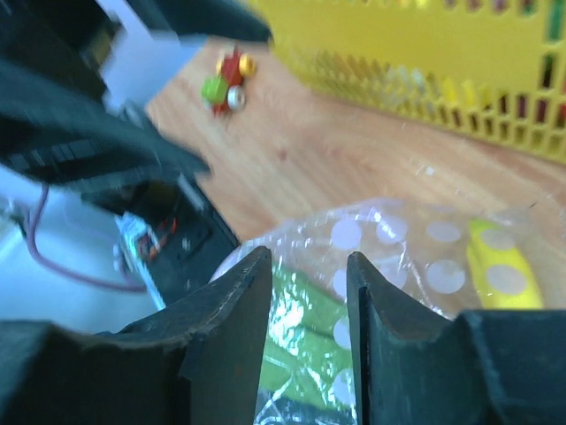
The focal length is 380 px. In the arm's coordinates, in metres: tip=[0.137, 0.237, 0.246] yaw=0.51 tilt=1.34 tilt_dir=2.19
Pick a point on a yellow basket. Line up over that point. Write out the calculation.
Yellow basket: at (552, 77)
Where the gripper would land: (423, 332)
Error right in the image ≈ 0.123 m
Error up in the image ≈ 0.136 m
Image right, in the arm's axes = (cos(yaw), sin(yaw)) = (cos(0.51), sin(0.51)) = (0.873, 0.488)
Image up, in the arm's axes = (-sin(yaw), cos(yaw)) = (-0.488, 0.873)
Move = error right * image right + error up * image up = 0.123 * (0.873, 0.488) + 0.136 * (-0.488, 0.873) = (0.041, 0.179) m
Target = tip + move = (0.137, 0.237) + (0.041, 0.179) = (0.178, 0.416) m
Length of the move = sqrt(0.041^2 + 0.179^2) = 0.184 m
Lined up already (within 0.02 m)? 0.184 >= 0.02, so no
